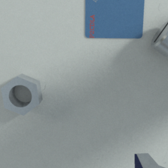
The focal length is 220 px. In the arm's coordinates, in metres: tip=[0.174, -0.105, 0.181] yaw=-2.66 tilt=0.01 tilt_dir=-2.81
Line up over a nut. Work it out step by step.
Nut: pixel (14, 101)
Where the gripper would land: (61, 118)
Offset right in the image ≈ -0.041 m
Offset up in the image ≈ 0.023 m
Image right, in the arm's axes = (cos(yaw), sin(yaw)) = (cos(-2.66), sin(-2.66)) = (-0.886, -0.463)
Image up, in the arm's axes = (-sin(yaw), cos(yaw)) = (0.463, -0.886)
Move = offset right × image right + offset up × image up = -0.041 × (-0.886, -0.463) + 0.023 × (0.463, -0.886) = (0.047, -0.001) m
New position = tip + move = (0.174, -0.105) + (0.047, -0.001) = (0.221, -0.106) m
Distance to move = √(0.047² + (-0.001)²) = 0.047 m
Lined up to begin with (within 0.02 m)? 0.047 ≥ 0.02, so no
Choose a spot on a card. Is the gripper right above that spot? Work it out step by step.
Card: pixel (114, 13)
Where the gripper would land: (61, 118)
Offset right in the image ≈ 0.056 m
Offset up in the image ≈ 0.099 m
Image right, in the arm's axes = (cos(yaw), sin(yaw)) = (cos(-2.66), sin(-2.66)) = (-0.886, -0.463)
Image up, in the arm's axes = (-sin(yaw), cos(yaw)) = (0.463, -0.886)
Move = offset right × image right + offset up × image up = 0.056 × (-0.886, -0.463) + 0.099 × (0.463, -0.886) = (-0.004, -0.114) m
New position = tip + move = (0.174, -0.105) + (-0.004, -0.114) = (0.170, -0.219) m
Distance to move = √((-0.004)² + (-0.114)²) = 0.114 m
Lined up (within 0.02 m)? 0.114 ≥ 0.02, so no
